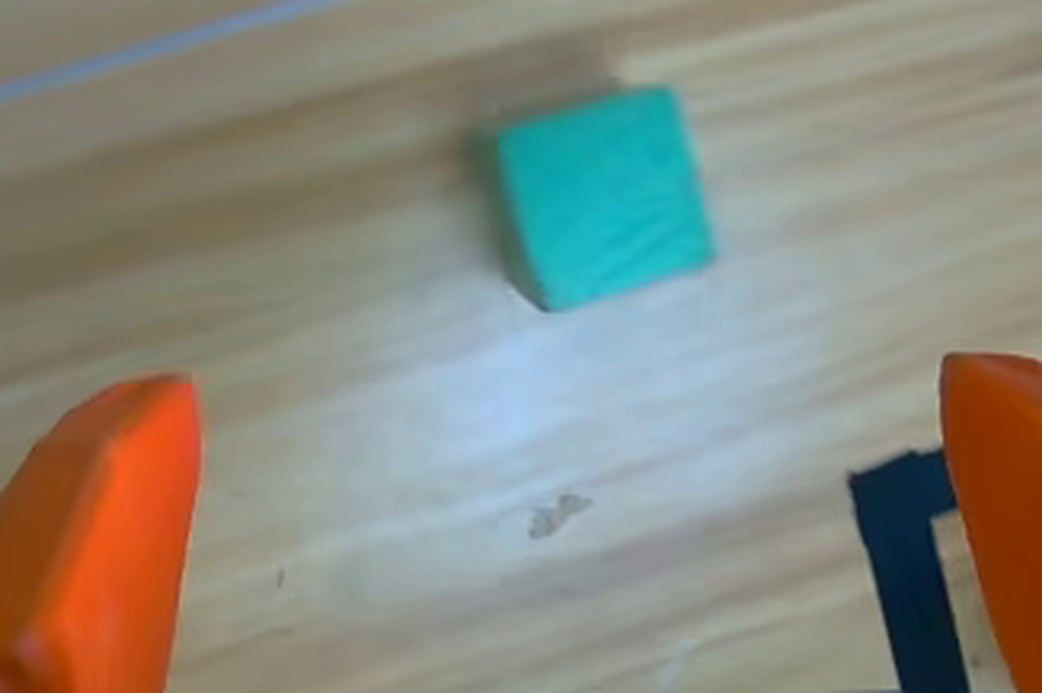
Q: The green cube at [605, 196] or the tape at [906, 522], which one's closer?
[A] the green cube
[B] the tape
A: A
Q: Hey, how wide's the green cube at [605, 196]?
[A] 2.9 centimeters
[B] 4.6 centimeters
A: B
